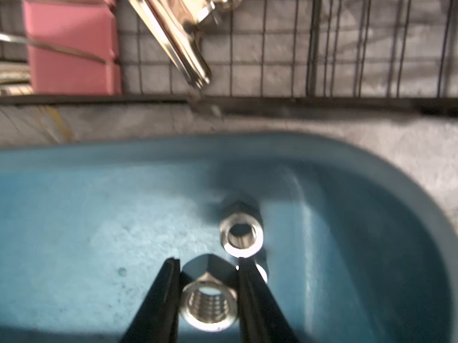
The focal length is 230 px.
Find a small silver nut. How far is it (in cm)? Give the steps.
Location: (241, 228)
Edges: (220, 232), (262, 228)
Span in pixels = √((262 − 220)² + (232 − 228)²) = 42 px
Real span ≈ 2.2 cm
Depth = focal length × real span ÷ span in pixels = 230 × 2.2 ÷ 42 = 12.0 cm
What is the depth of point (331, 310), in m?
0.119
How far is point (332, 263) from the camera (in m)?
0.114
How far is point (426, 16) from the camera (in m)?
0.103
